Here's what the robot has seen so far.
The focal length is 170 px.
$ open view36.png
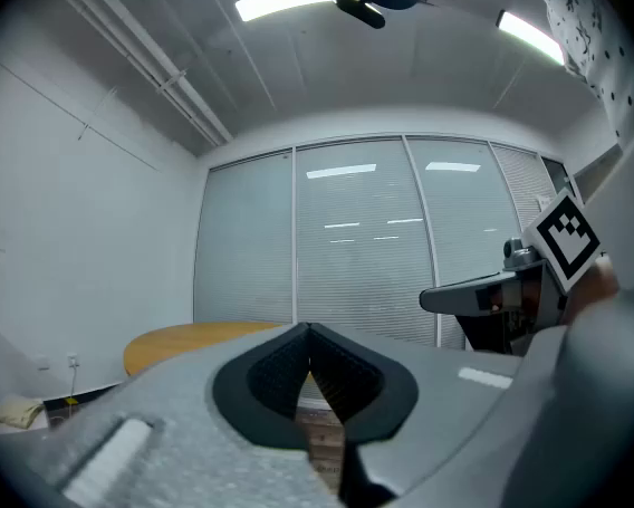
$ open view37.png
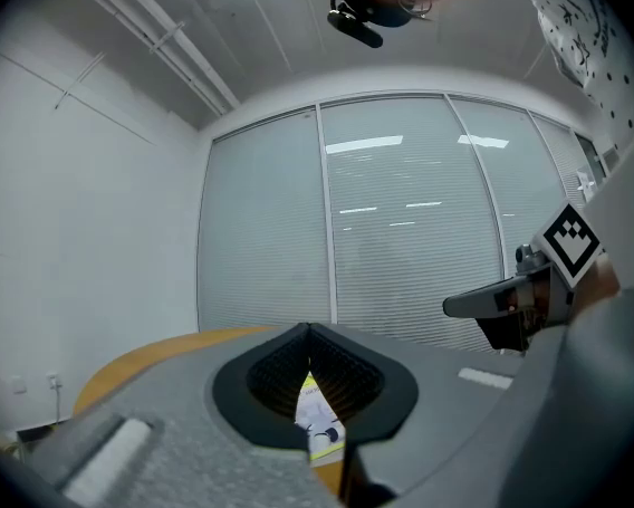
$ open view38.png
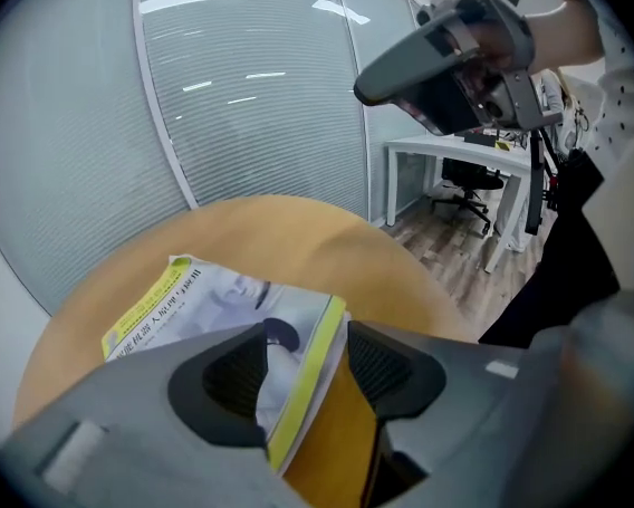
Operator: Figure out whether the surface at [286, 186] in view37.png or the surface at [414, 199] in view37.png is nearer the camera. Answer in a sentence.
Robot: Between the surface at [414, 199] in view37.png and the surface at [286, 186] in view37.png, the one that comes first in depth is the surface at [414, 199] in view37.png.
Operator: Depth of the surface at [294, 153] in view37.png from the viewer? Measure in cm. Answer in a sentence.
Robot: In camera coordinates, the surface at [294, 153] in view37.png has a depth of 114 centimetres.
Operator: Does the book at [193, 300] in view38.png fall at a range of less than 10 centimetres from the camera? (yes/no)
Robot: no
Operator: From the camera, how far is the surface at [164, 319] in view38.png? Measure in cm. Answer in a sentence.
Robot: Relative to the camera, the surface at [164, 319] in view38.png sits at a depth of 14 centimetres.
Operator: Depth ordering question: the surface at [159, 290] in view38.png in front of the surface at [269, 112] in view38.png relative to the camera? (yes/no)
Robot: yes
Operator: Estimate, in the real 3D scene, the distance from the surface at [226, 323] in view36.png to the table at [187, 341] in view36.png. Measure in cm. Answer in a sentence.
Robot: The surface at [226, 323] in view36.png and the table at [187, 341] in view36.png sit about 46 centimetres from each other.
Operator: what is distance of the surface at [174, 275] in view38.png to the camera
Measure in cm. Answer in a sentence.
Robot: In camera coordinates, the surface at [174, 275] in view38.png has a depth of 20 centimetres.
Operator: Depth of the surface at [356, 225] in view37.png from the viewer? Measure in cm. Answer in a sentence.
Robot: The surface at [356, 225] in view37.png has a depth from the camera of 99 centimetres.
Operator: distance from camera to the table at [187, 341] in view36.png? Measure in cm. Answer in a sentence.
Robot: The scene depth at the table at [187, 341] in view36.png is 70 centimetres.
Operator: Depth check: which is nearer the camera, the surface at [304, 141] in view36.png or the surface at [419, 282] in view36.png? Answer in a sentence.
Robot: Out of the surface at [304, 141] in view36.png and the surface at [419, 282] in view36.png, closest to the camera is the surface at [419, 282] in view36.png.
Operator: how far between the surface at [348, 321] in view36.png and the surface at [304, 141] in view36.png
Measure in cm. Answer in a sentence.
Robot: The vector from the surface at [348, 321] in view36.png to the surface at [304, 141] in view36.png has a length of 180 centimetres.
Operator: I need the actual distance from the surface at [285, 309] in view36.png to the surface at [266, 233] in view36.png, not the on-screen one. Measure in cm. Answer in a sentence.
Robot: distance from the surface at [285, 309] in view36.png to the surface at [266, 233] in view36.png is roughly 70 centimetres
